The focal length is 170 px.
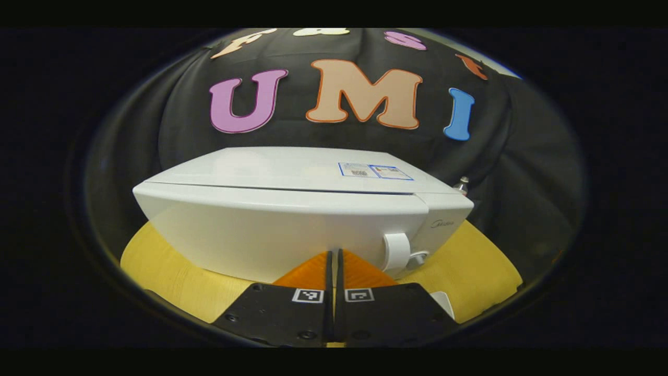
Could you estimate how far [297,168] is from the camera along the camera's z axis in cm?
18.9

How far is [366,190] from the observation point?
14.5 centimetres

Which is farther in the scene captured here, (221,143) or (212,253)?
(221,143)

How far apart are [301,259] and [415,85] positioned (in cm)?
59.5

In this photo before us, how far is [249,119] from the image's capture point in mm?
423

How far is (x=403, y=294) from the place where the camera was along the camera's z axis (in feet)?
0.218

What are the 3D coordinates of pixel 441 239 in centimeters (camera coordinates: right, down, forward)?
(12.8, 6.6, 16.0)

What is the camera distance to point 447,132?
1.455 feet

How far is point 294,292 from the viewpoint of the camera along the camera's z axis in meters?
0.071

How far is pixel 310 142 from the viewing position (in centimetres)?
46.9

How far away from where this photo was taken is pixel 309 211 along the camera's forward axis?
115mm

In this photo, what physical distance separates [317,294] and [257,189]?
102 millimetres

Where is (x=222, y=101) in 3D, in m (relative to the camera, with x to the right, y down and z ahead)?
(-0.371, -0.340, 0.384)

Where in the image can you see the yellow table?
(470,271)

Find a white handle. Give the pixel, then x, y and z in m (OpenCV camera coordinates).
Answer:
[395,251], at (0.054, 0.059, 0.128)

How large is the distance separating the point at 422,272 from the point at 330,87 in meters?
0.577

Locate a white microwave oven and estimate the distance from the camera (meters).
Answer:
(293, 219), 0.118 meters

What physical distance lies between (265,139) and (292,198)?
42.1cm

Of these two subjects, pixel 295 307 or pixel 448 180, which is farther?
pixel 448 180

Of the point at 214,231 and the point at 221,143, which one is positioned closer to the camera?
the point at 214,231
